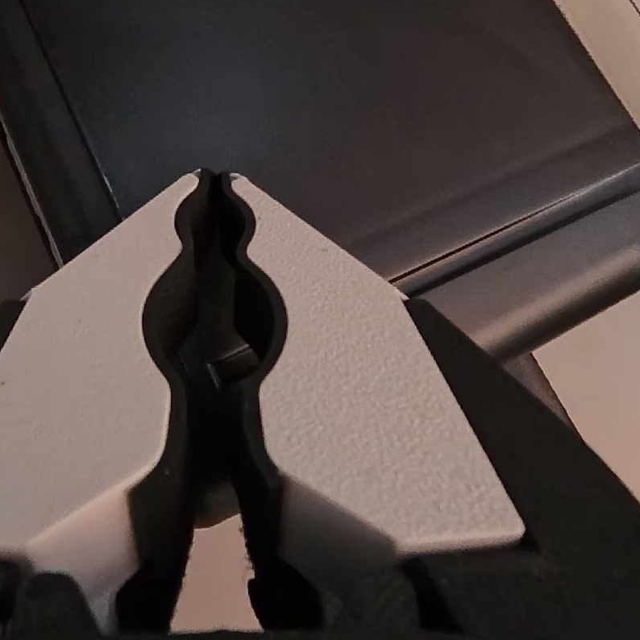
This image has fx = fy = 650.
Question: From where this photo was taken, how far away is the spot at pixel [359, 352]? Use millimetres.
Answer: I'd say 90 mm.

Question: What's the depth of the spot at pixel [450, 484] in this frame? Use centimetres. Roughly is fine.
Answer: The camera is 8 cm from the spot at pixel [450, 484].

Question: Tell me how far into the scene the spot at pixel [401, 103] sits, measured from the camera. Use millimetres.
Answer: Estimated at 171 mm.

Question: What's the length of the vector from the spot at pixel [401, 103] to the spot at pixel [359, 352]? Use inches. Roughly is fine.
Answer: ~4 in

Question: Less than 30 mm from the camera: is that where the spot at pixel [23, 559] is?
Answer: no

